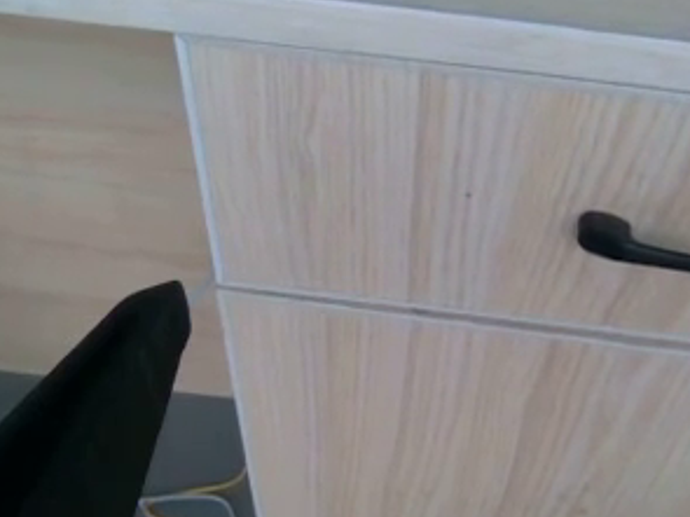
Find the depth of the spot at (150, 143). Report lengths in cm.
99.5 cm
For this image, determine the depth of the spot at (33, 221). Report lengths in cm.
111.6 cm
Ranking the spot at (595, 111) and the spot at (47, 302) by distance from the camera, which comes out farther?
The spot at (47, 302)
